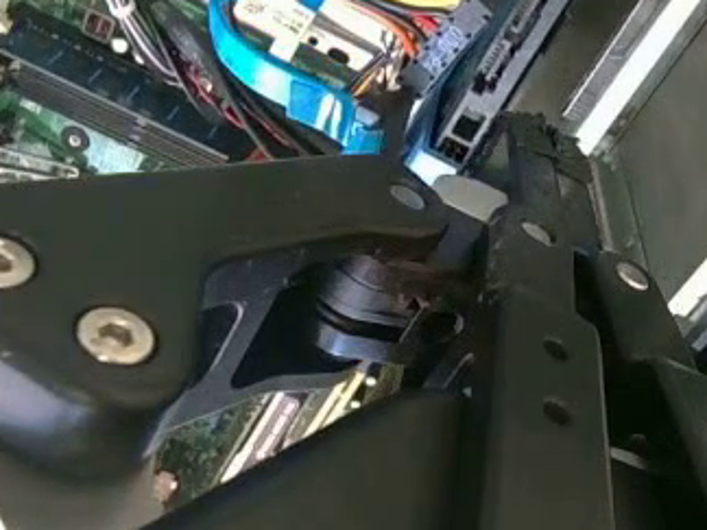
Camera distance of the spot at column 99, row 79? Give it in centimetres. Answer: ~33.6 centimetres
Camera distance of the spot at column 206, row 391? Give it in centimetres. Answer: ~10.1 centimetres
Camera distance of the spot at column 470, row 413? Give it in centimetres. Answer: ~8.3 centimetres
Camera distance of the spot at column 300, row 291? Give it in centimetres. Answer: ~11.0 centimetres
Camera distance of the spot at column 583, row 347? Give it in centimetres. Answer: ~9.2 centimetres
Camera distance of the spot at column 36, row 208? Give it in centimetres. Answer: ~8.3 centimetres
